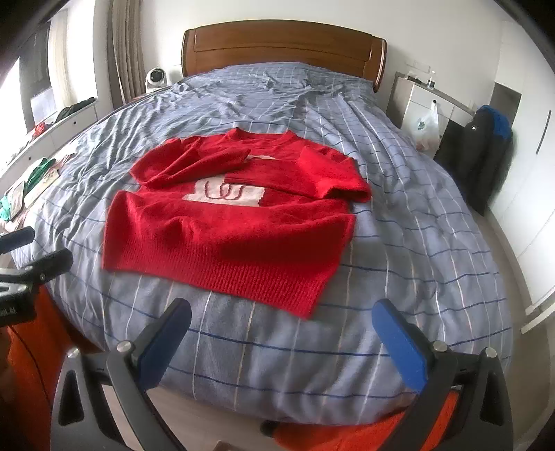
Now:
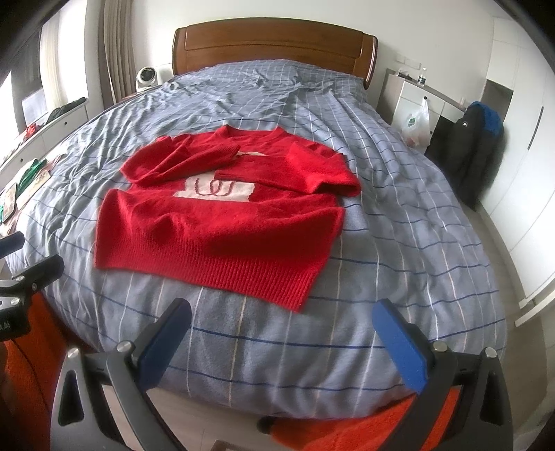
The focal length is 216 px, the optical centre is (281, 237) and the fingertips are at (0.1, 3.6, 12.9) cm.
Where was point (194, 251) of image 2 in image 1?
[204, 255]
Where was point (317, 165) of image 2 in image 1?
[328, 170]
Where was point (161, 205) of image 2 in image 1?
[171, 207]
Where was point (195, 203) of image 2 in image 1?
[205, 207]
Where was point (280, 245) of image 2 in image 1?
[291, 251]
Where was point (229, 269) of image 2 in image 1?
[238, 275]
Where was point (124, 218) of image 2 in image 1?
[133, 220]
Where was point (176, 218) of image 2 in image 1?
[185, 221]
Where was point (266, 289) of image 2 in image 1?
[275, 296]
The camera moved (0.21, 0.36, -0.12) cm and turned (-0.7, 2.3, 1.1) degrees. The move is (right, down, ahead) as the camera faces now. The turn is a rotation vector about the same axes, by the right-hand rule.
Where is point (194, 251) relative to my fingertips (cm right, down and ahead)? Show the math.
Match in image 1: (204, 255)
Lens distortion: small
Without the rotation = (204, 255) rotated by (0.7, -2.3, -1.1) degrees = (195, 254)
Shift in y = 254 - 251 = 3 px, too small to triangulate
Depth by eye ≈ 20.8 cm
Right of the camera ≈ -8.9 cm
Down from the camera ≈ 1.4 cm
Offset = (right, down, depth) - fingertips = (-8.9, 1.4, 20.8) - (0.1, 3.6, 12.9) = (-9.0, -2.2, 7.9) cm
Would the fingertips close on that exact spot? no
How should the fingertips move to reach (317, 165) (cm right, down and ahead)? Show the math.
Match in image 1: (328, 170)
Lens distortion: small
Without the rotation = (328, 170) rotated by (0.7, -2.3, -1.1) degrees = (318, 167)
Shift in y = 167 - 165 = 2 px, too small to triangulate
Depth by eye ≈ 32.8 cm
Right of the camera ≈ 5.8 cm
Down from the camera ≈ -11.6 cm
Offset = (right, down, depth) - fingertips = (5.8, -11.6, 32.8) - (0.1, 3.6, 12.9) = (5.7, -15.2, 19.9) cm
Would the fingertips close on that exact spot? no
